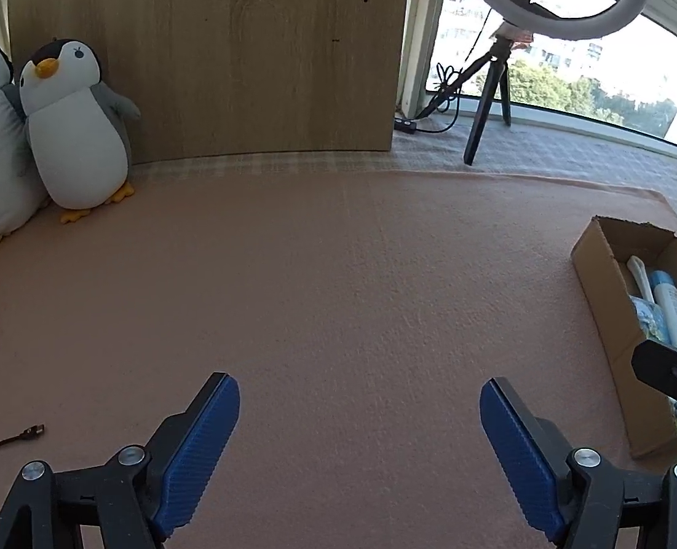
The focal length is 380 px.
Input: Determine whether point (393, 490) is positioned farther from the camera than point (653, 272).
Output: no
Input: I'd like to know which is nearer the camera: point (268, 70) or point (263, 460).
Output: point (263, 460)
Input: farther from camera: point (388, 255) or point (255, 158)?
Output: point (255, 158)
